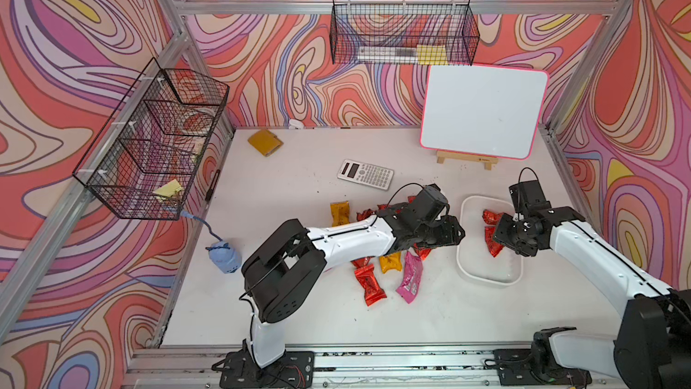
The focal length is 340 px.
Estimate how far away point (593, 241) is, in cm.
54.7
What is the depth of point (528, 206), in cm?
68.6
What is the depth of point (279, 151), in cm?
116.0
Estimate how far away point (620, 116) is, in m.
0.921
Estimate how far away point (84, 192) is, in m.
0.610
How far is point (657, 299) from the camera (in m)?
0.444
